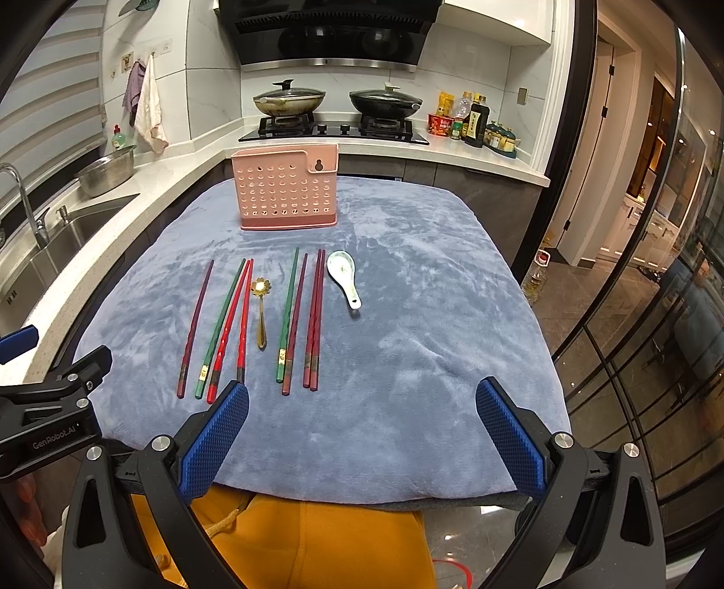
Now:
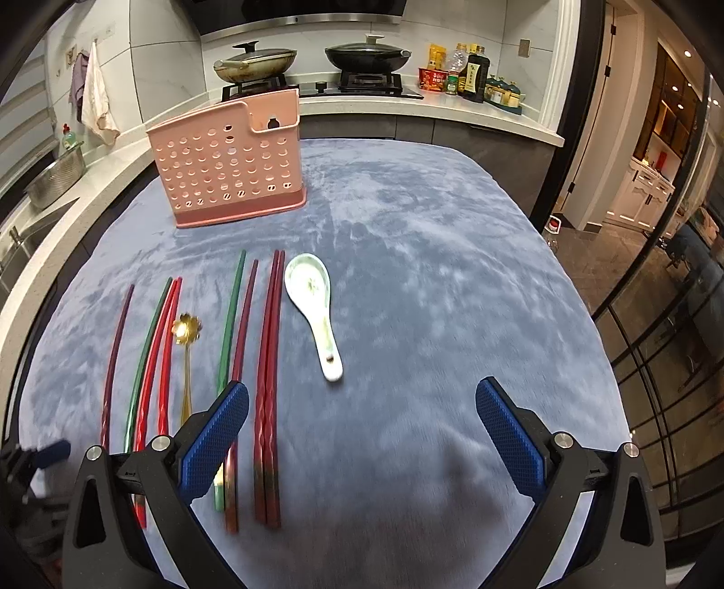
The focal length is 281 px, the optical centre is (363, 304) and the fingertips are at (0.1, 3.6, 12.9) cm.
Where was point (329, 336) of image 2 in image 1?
[354, 291]
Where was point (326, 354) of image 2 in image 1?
[352, 299]
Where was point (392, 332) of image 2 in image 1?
[389, 295]
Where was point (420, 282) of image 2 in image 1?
[408, 273]
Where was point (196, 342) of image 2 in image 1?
[267, 294]
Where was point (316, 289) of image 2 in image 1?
[346, 271]
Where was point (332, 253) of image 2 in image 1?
[355, 253]
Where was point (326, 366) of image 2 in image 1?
[352, 304]
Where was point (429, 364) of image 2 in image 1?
[408, 311]
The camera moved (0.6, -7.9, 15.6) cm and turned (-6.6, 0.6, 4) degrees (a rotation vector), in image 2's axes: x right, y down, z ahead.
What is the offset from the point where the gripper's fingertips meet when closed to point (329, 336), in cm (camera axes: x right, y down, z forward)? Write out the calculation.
Same point in image 1: (354, 291)
Lens distortion: small
With the camera's turn undone = (354, 291) rotated by (6.6, -0.6, -4) degrees = (349, 259)
Disparity in y = 259 − 336 = -77 px
Pixels from centre = 259 − 304 = -45 px
Depth = (focal length × move down − pixels from centre × move ahead) / disparity = (281 × (-7.9) − (-45) × 15.6) / (-77) = (-2219.9 − (-702)) / (-77) = -1517.9 / (-77) = 19.7 cm
Right of the camera = (x − centre x) × depth / focal length = (329 − 363) × 19.7 / 281 = -2.4 cm
Down from the camera = (y − centre y) × depth / focal length = (336 − 304) × 19.7 / 281 = 2.2 cm
From the fingertips = (right, down, depth) − fingertips = (-2.4, 2.2, 19.7) − (0.1, 3.6, 12.9) = (-2.5, -1.4, 6.8) cm
Is that point where the fingertips would close? no
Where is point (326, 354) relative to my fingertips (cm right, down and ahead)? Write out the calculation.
Same point in image 1: (352, 299)
Lens distortion: small
With the camera's turn undone = (352, 299) rotated by (6.6, -0.6, -4) degrees = (347, 267)
Disparity in y = 267 − 354 = -87 px
Pixels from centre = 267 − 304 = -37 px
Depth = (focal length × move down − pixels from centre × move ahead) / disparity = (281 × (-7.9) − (-37) × 15.6) / (-87) = (-2219.9 − (-577.2)) / (-87) = -1642.7 / (-87) = 18.9 cm
Right of the camera = (x − centre x) × depth / focal length = (326 − 363) × 18.9 / 281 = -2.5 cm
Down from the camera = (y − centre y) × depth / focal length = (354 − 304) × 18.9 / 281 = 3.4 cm
From the fingertips = (right, down, depth) − fingertips = (-2.5, 3.4, 18.9) − (0.1, 3.6, 12.9) = (-2.6, -0.2, 6.0) cm
Is that point where the fingertips would close? no
